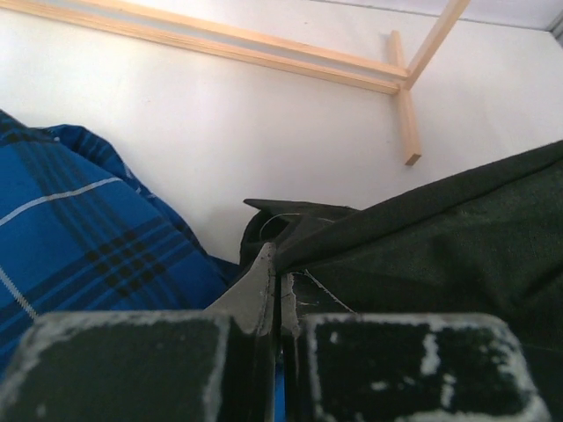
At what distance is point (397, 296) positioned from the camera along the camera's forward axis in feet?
0.620

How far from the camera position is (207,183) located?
0.382m

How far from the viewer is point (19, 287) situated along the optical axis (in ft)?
0.642

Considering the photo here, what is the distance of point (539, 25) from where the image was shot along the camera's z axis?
0.772m

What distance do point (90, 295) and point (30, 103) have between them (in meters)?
0.299

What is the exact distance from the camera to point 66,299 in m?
0.203

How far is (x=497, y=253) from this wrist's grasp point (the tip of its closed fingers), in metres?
0.127

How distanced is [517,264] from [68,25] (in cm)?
57.1

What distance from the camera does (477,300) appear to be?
0.195 meters

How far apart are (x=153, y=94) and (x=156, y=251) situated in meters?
0.261

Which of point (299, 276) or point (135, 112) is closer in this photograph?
point (299, 276)

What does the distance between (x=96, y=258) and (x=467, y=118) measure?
552mm

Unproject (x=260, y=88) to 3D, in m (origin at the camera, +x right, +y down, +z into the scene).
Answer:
(-0.032, -0.171, 0.474)

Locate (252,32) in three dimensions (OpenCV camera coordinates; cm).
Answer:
(-4.3, -24.7, 46.9)

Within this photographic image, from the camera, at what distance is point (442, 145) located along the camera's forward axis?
49.5 cm

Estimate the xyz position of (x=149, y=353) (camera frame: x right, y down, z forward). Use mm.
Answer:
(-13, 13, 32)

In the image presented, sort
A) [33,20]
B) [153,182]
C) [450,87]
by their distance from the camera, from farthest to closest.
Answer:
[450,87]
[33,20]
[153,182]

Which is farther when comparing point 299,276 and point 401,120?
point 401,120

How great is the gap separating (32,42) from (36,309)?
39.8cm

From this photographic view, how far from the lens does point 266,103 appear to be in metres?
0.462

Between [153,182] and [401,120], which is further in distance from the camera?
[401,120]

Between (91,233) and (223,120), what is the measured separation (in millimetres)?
245

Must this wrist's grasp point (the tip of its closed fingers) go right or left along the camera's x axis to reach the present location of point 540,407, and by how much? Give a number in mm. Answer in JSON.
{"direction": "right", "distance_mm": 25}

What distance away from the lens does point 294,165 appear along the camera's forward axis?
0.420m

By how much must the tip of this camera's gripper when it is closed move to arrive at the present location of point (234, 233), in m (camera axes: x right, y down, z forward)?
(-0.050, 0.004, 0.210)

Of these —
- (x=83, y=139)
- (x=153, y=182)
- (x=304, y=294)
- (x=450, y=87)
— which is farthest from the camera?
(x=450, y=87)

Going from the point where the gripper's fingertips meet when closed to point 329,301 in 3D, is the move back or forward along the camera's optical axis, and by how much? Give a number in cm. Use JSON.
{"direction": "back", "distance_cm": 6.3}
